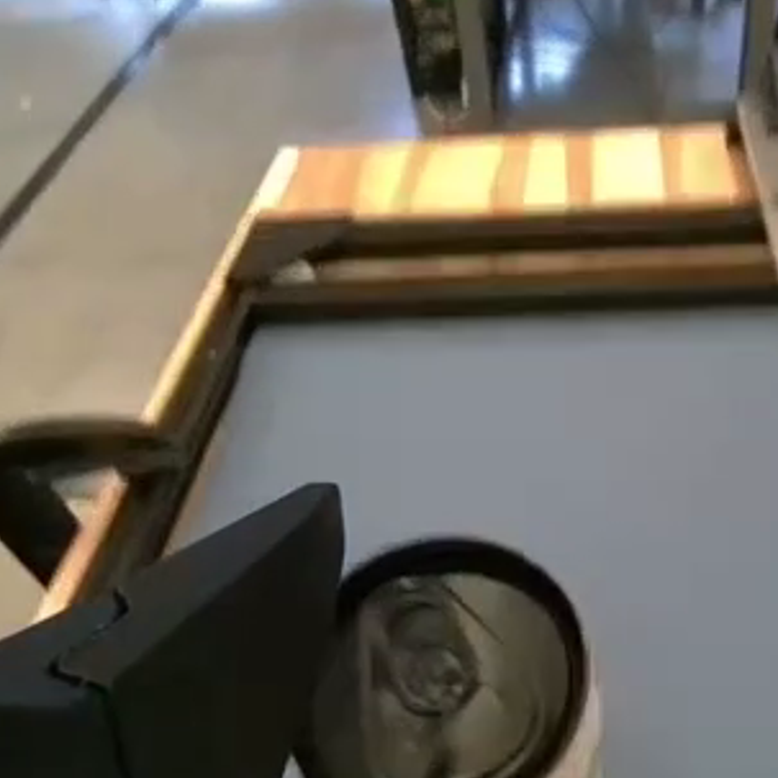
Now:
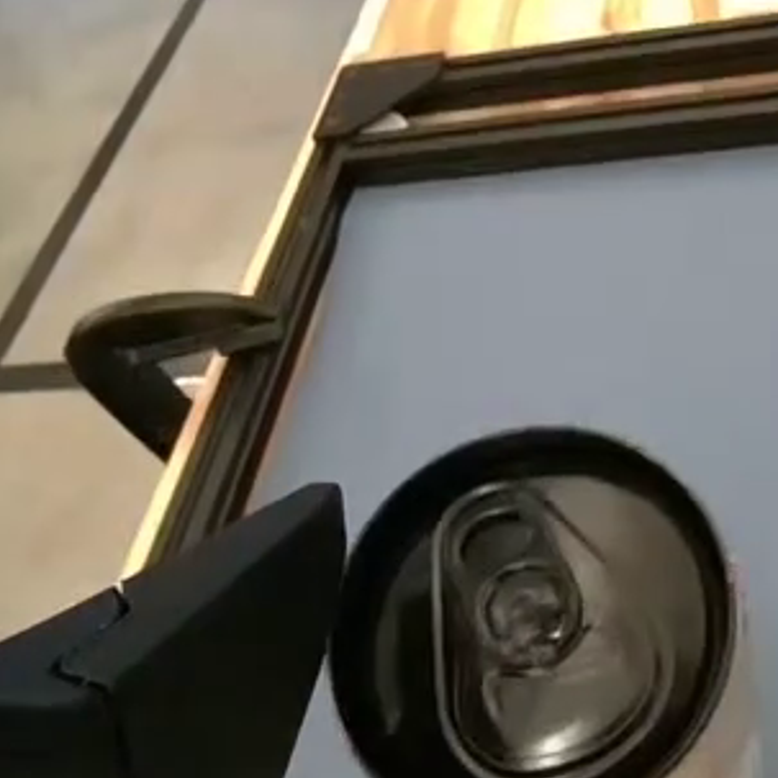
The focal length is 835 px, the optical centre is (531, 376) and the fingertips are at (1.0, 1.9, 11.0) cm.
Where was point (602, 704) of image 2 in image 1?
[488, 742]
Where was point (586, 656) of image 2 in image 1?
[479, 706]
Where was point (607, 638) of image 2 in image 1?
[495, 693]
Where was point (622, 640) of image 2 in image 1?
[506, 696]
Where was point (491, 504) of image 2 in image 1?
[409, 593]
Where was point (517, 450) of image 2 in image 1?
[428, 554]
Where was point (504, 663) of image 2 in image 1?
[417, 710]
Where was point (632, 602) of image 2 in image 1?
[515, 669]
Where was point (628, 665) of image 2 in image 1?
[509, 714]
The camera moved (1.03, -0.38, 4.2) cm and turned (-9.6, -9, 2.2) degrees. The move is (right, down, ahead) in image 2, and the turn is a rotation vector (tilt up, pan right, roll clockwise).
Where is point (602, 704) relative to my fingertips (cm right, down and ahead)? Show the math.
Same point in image 1: (488, 742)
Lens distortion: small
Without the rotation = (488, 742) rotated by (9.6, 9, -2.2) degrees = (629, 585)
Shift in y = 585 - 704 = -119 px
Pixels from centre = 585 - 376 = 209 px
Depth = (focal length · move down - pixels from centre · move ahead) / shift = (835 · (-0.38) - 209 · 4.2) / (-119) = (-317.3 - 877.8) / (-119) = -1195.1 / (-119) = 10.0 cm
Right of the camera = (x - centre x) · depth / focal length = (602 - 531) · 10.0 / 835 = 0.9 cm
Down from the camera = (y - centre y) · depth / focal length = (704 - 376) · 10.0 / 835 = 3.9 cm
From the fingertips = (right, down, depth) - fingertips = (0.9, 3.9, 10.0) - (1.0, 1.9, 11.0) = (-0.1, 2.0, -1.0) cm
Is that point where the fingertips would close? maybe
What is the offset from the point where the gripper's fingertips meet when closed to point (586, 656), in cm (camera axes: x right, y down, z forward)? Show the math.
Same point in image 1: (479, 706)
Lens distortion: small
Without the rotation = (479, 706) rotated by (9.6, 9, -2.2) degrees = (620, 553)
Shift in y = 553 - 656 = -103 px
Pixels from centre = 553 - 376 = 177 px
Depth = (focal length · move down - pixels from centre · move ahead) / shift = (835 · (-0.38) - 177 · 4.2) / (-103) = (-317.3 - 743.4) / (-103) = -1060.7 / (-103) = 10.3 cm
Right of the camera = (x - centre x) · depth / focal length = (586 - 531) · 10.3 / 835 = 0.7 cm
Down from the camera = (y - centre y) · depth / focal length = (656 - 376) · 10.3 / 835 = 3.5 cm
From the fingertips = (right, down, depth) - fingertips = (0.7, 3.5, 10.3) - (1.0, 1.9, 11.0) = (-0.3, 1.6, -0.7) cm
Is that point where the fingertips would close? maybe
